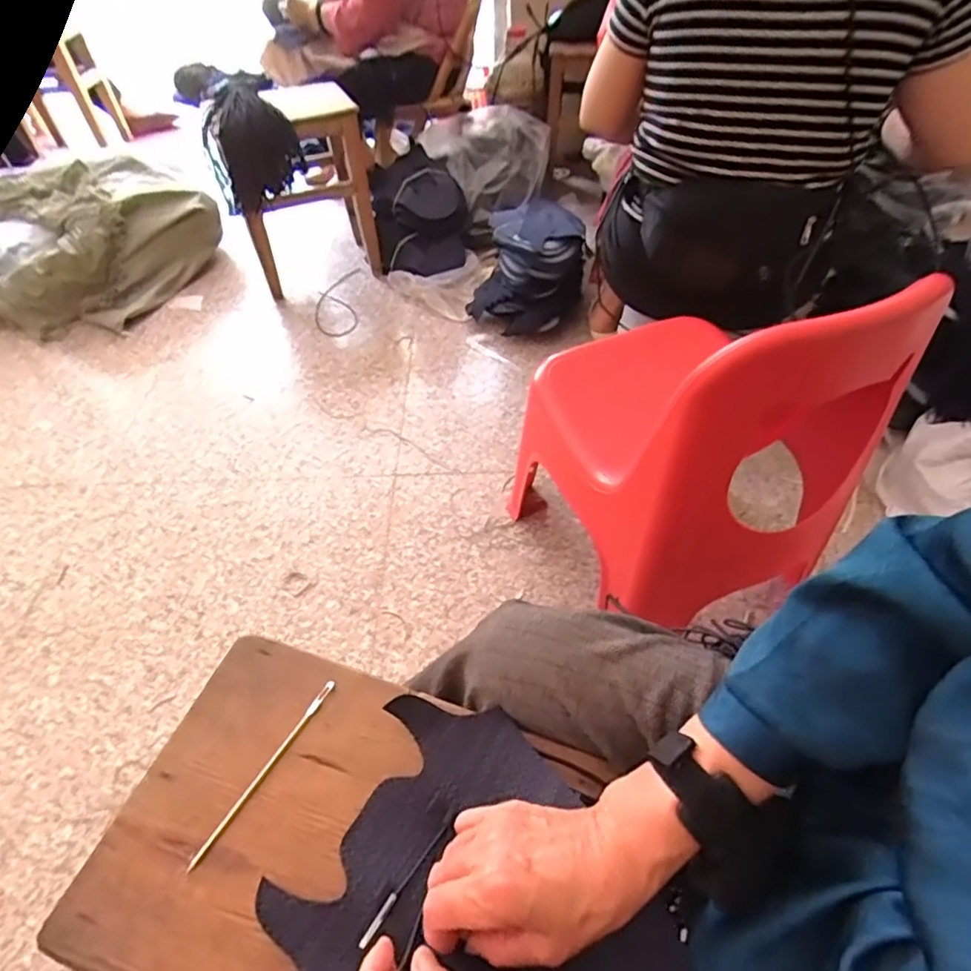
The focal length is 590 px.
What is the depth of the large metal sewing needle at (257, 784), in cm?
43.7
